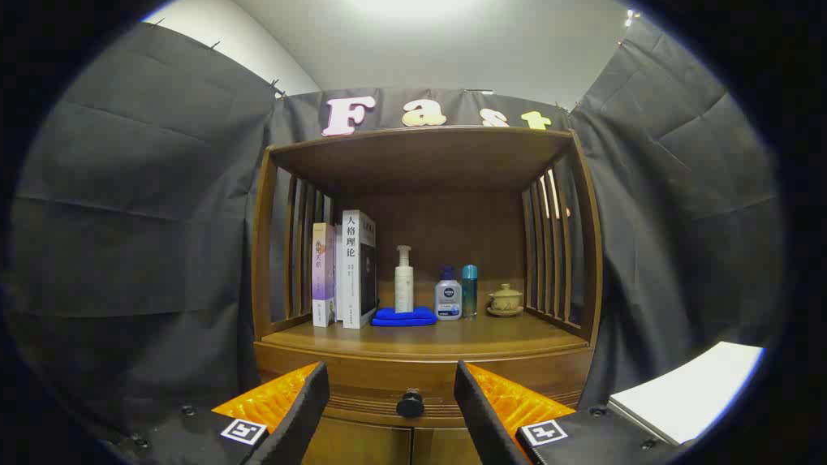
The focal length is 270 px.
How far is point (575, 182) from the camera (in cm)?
35.2
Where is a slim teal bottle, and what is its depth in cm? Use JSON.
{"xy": [470, 273], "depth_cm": 57.7}
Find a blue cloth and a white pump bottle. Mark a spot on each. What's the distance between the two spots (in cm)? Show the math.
Blue cloth: at (387, 318), depth ≈ 52.9 cm
White pump bottle: at (405, 272), depth ≈ 59.7 cm
Gap in the image plane ≈ 11.2 cm
Depth gap = 59.7 − 52.9 = 6.8 cm
Straight-line distance = √(gap in the image plane² + depth gap²) = √(11.2² + 6.8²) = 13.1 cm
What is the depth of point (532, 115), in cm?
130.1
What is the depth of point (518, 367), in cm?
31.2
